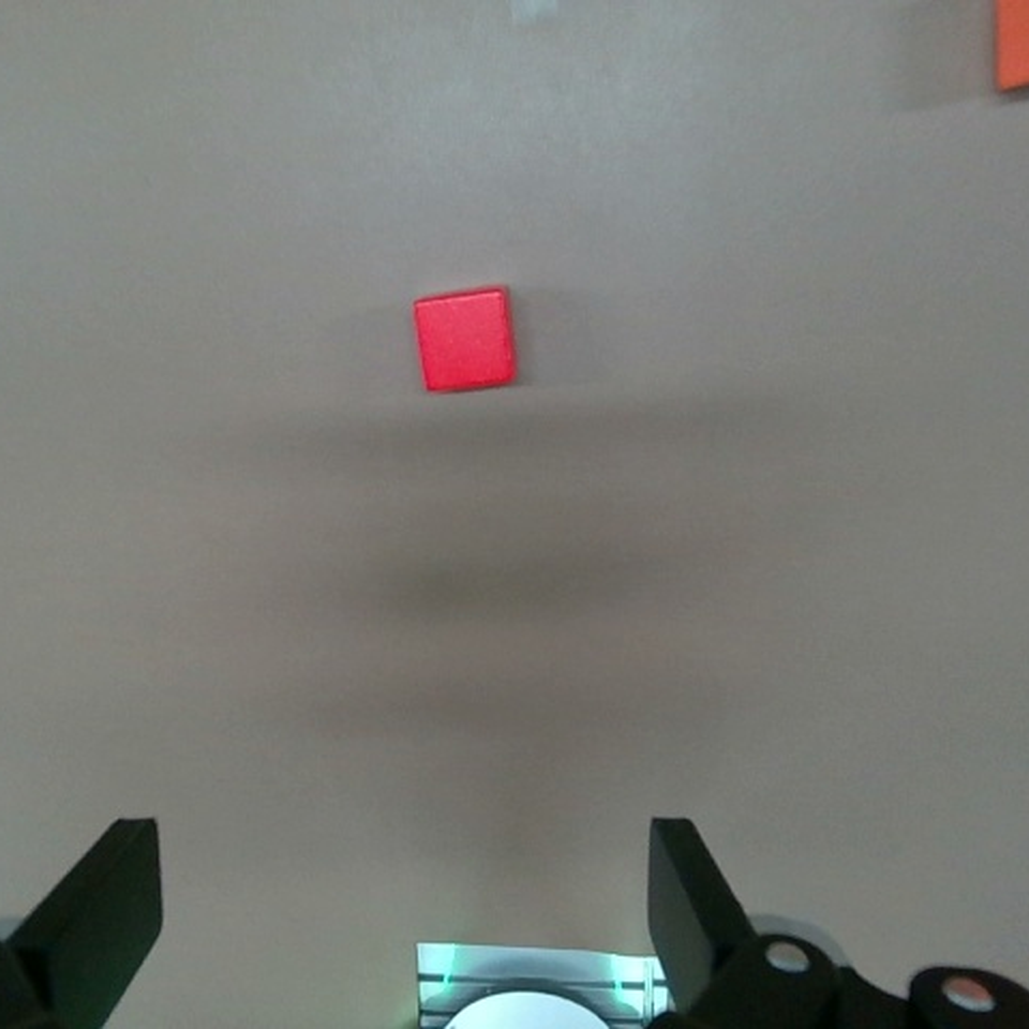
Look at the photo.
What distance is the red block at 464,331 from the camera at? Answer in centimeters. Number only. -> 43.4
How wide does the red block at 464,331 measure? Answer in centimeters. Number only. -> 4.9
